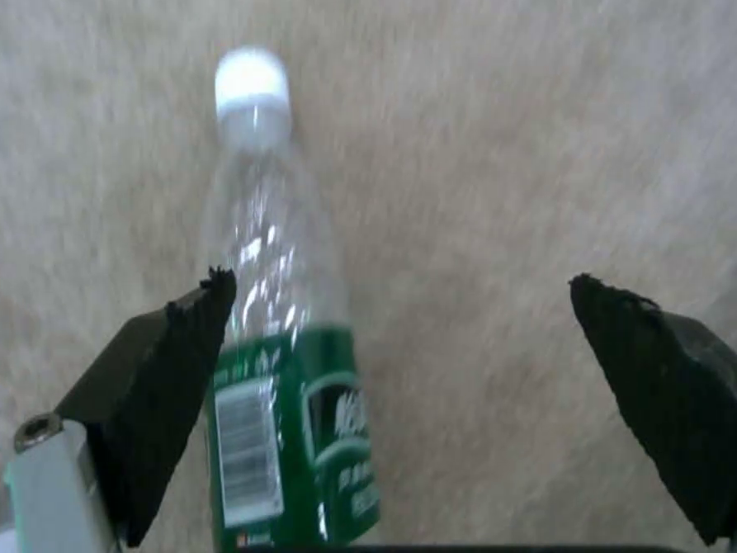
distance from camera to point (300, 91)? Estimated at 203 mm.
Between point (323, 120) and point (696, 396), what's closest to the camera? Point (696, 396), I think.
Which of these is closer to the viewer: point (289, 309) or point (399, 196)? Should be point (289, 309).
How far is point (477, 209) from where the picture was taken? I'd estimate 208 mm.
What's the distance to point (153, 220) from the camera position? Maybe 189 mm.
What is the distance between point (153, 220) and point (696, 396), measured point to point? About 203 mm.
